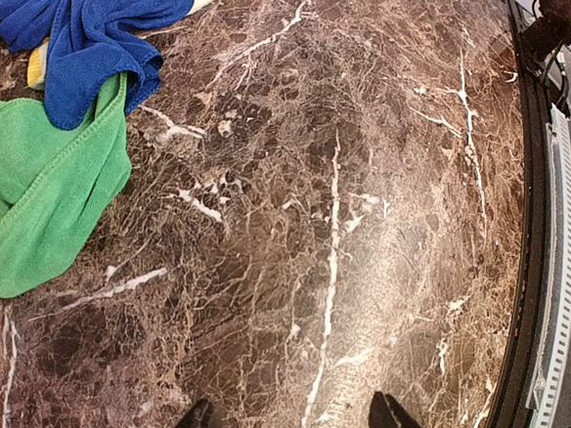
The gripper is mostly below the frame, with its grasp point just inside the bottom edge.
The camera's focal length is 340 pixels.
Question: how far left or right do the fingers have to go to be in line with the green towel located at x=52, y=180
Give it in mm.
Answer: left: 162 millimetres

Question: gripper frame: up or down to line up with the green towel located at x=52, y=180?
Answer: up

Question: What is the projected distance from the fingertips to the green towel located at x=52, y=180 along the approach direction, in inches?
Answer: 4.8 inches

